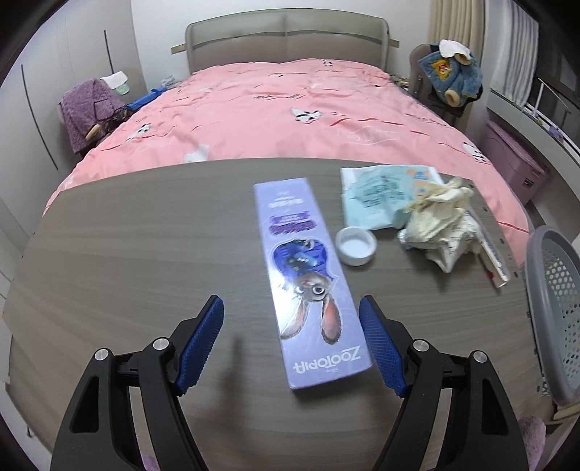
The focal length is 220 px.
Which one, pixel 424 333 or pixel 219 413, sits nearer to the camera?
pixel 219 413

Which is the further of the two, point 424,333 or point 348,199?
point 348,199

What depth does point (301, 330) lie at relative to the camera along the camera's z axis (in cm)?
10.8

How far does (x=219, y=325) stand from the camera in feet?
0.349

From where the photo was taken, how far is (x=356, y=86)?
0.819 m

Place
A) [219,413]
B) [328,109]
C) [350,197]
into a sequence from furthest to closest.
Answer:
[328,109] > [350,197] > [219,413]

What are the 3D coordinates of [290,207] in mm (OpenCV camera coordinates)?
(-1, -29, 157)

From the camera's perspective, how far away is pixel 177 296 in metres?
0.151

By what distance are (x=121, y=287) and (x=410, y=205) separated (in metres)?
0.258

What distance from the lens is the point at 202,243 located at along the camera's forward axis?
180 mm

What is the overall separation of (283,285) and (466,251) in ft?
0.565

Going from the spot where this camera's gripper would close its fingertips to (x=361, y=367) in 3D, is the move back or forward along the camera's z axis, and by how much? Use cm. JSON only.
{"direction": "back", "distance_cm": 3.5}

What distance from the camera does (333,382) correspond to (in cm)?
11.6

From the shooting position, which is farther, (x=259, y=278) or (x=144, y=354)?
(x=259, y=278)

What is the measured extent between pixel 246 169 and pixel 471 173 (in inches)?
19.95

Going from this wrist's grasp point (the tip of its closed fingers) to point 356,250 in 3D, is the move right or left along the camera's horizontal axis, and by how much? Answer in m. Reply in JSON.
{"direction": "right", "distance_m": 0.049}

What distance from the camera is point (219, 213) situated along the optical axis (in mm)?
200

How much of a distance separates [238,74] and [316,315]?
154.7cm

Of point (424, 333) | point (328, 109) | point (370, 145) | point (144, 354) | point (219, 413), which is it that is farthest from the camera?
point (328, 109)

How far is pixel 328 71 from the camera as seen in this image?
1.100 meters

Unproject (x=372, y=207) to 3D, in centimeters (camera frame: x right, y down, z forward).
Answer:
(6.9, -3.4, 18.0)

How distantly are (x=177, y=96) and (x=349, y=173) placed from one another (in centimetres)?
116.9

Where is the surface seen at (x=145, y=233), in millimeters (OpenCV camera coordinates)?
(-146, -14, 189)

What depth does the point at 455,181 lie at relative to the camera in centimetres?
13.6

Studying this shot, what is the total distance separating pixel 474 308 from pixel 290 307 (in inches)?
6.15

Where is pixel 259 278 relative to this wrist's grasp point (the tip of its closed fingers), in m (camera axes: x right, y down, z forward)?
(-0.023, -0.012, 0.030)

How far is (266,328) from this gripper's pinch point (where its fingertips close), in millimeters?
25
